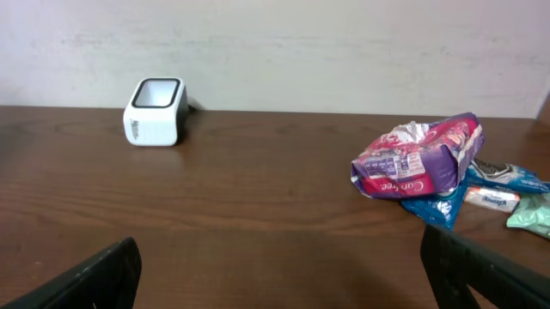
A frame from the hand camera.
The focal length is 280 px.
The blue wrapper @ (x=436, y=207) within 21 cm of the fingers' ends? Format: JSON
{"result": false}

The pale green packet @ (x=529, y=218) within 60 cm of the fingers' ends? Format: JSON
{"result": true}

